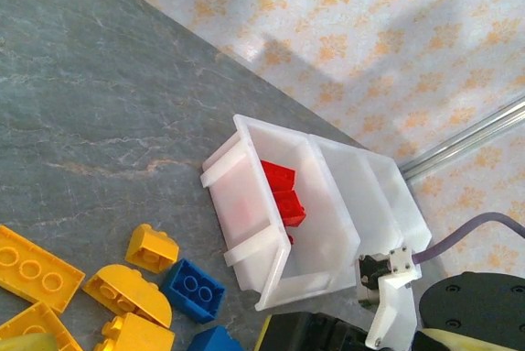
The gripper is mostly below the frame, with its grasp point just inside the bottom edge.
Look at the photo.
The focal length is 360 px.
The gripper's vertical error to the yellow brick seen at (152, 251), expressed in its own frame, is 73 millimeters down.
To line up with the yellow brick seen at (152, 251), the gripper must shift left.
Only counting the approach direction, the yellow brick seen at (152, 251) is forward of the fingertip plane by 167 millimeters.
